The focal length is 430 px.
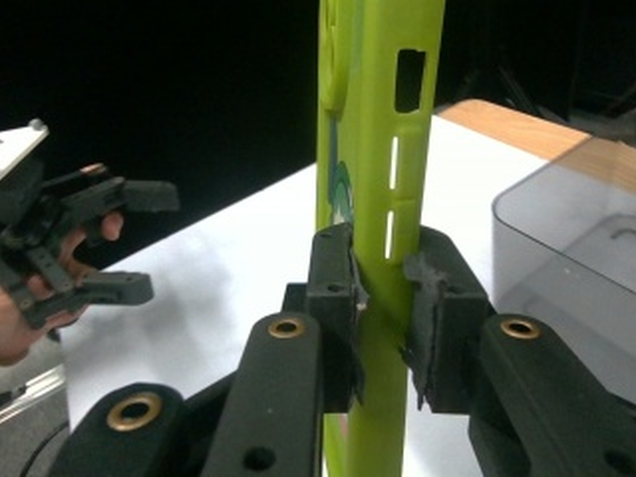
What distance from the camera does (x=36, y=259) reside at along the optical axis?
11.15 inches

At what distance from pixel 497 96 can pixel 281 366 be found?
1619 mm

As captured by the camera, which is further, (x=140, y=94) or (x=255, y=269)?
(x=140, y=94)

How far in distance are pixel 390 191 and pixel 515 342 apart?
0.04m

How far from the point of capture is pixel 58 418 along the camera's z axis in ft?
4.04

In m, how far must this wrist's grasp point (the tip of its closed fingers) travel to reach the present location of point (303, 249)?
0.33

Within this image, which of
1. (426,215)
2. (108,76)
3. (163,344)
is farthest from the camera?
(108,76)

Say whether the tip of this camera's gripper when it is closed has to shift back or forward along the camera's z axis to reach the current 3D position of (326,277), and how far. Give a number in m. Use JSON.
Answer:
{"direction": "back", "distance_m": 0.029}

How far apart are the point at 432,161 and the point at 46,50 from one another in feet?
2.01

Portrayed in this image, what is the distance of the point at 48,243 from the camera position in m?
0.30

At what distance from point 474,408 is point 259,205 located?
1.496 feet

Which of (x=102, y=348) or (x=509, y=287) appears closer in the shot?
(x=509, y=287)

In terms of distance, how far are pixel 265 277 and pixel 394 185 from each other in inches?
13.49

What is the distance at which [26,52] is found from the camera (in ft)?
2.18

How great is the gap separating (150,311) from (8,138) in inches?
7.79

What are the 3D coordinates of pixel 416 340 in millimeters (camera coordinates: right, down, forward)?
(20, 21, 86)

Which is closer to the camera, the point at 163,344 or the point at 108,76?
the point at 163,344

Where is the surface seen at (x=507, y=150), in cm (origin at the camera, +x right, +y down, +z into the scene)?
(21.4, -10.0, 47.6)

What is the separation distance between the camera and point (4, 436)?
3.999 ft

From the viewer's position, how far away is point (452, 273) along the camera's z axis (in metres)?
0.08

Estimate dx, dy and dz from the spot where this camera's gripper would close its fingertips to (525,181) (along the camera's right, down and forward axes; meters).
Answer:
(0.122, -0.045, 0.163)

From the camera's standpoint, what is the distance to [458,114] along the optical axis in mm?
599

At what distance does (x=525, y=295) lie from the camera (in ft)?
0.89

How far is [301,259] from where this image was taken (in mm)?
425

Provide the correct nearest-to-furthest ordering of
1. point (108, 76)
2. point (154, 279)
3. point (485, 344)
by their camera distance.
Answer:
point (485, 344)
point (154, 279)
point (108, 76)

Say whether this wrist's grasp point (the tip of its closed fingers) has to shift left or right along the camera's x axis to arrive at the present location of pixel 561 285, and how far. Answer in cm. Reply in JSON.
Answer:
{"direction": "right", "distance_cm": 12.4}

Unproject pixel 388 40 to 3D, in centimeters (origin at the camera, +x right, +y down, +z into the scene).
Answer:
(1.3, -3.5, 7.6)
